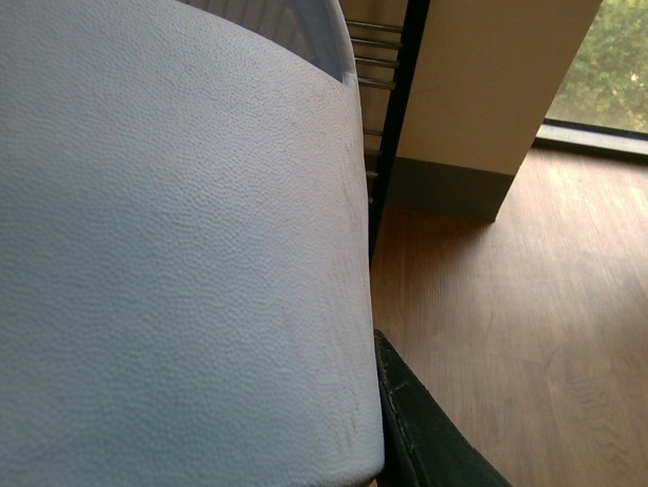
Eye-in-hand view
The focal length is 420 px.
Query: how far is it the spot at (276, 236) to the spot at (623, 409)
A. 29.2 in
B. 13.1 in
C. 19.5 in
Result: A.
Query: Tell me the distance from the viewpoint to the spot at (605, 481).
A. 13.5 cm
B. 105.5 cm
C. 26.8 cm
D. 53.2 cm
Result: D.
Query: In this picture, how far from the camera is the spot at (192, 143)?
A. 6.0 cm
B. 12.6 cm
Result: A.
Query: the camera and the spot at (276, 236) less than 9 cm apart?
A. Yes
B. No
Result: A.
